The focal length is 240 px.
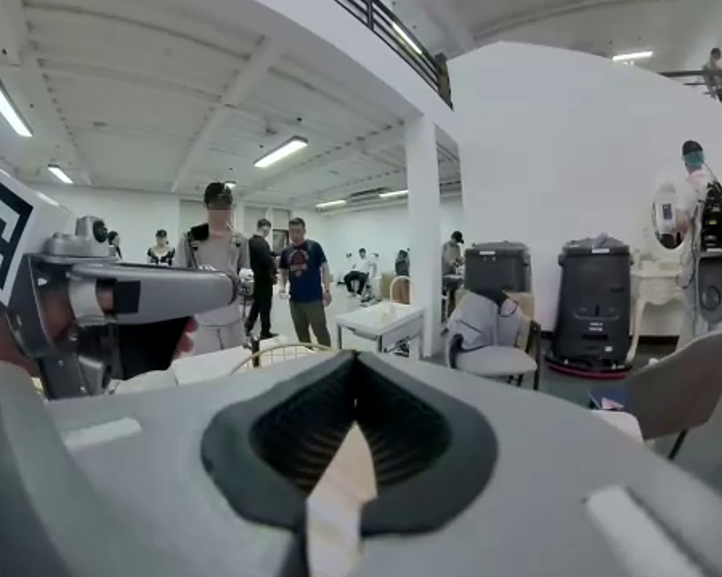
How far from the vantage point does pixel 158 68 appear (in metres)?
1.087

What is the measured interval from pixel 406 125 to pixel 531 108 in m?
1.533

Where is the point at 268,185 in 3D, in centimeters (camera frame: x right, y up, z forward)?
(-192.7, 208.1, 449.7)

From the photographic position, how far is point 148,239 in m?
4.205

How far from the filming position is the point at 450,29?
2.717 m

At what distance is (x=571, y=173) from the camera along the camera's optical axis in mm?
1864

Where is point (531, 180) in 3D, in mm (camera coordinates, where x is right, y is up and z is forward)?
(1876, 1083, 2144)

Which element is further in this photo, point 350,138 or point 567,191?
point 350,138

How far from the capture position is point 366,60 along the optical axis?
4.128 feet

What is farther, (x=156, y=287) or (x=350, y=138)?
(x=350, y=138)

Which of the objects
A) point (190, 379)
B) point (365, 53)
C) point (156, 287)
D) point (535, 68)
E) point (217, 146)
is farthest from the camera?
point (217, 146)

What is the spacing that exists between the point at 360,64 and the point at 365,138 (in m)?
1.715

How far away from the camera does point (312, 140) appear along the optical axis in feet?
9.512

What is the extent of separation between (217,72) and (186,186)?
3841 millimetres

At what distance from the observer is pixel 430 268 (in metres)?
2.161

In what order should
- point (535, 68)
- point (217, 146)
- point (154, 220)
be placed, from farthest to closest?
point (154, 220) → point (217, 146) → point (535, 68)

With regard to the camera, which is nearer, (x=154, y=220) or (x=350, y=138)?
(x=350, y=138)

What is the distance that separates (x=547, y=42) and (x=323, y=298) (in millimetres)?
7516

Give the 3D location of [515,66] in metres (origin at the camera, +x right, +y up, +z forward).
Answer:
(1.932, 2.539, 1.853)

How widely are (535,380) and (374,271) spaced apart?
489.6 cm

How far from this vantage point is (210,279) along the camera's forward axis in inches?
5.74

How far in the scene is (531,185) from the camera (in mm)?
2156

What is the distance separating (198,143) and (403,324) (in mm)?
3249
